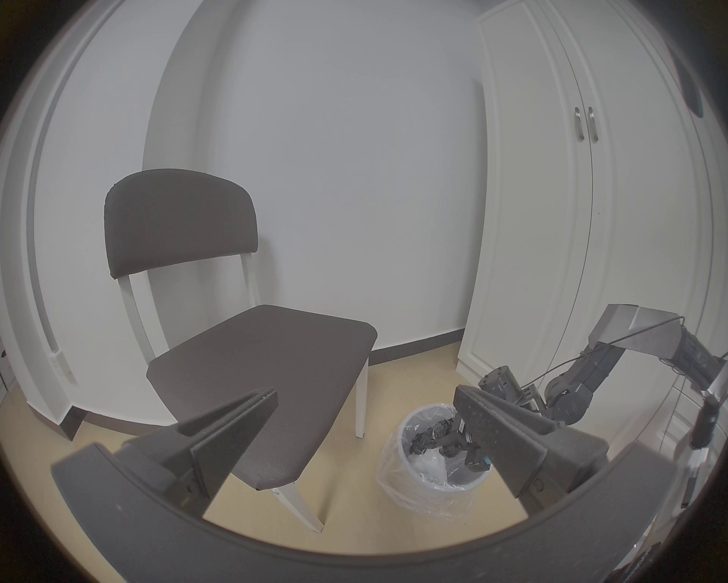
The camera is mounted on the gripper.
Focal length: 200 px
Using depth, how far is the spot at (346, 360) from the spot at (516, 239)?
Answer: ~681 millimeters
Give me the depth of the spot at (516, 239).
Answer: The spot at (516, 239) sits about 568 millimeters away.
Which is closer to the camera if you compare the spot at (462, 457) and the spot at (244, 385)?
Answer: The spot at (244, 385) is the nearer one.
i need the depth for the spot at (300, 387)
Answer: I'd say 264 millimeters.
Estimate the distance that separates the spot at (300, 387) and the spot at (462, 457).
Answer: Straight line: 450 millimeters.
Find the distance between the spot at (339, 179) and the spot at (443, 391).
Answer: Around 969 millimeters.
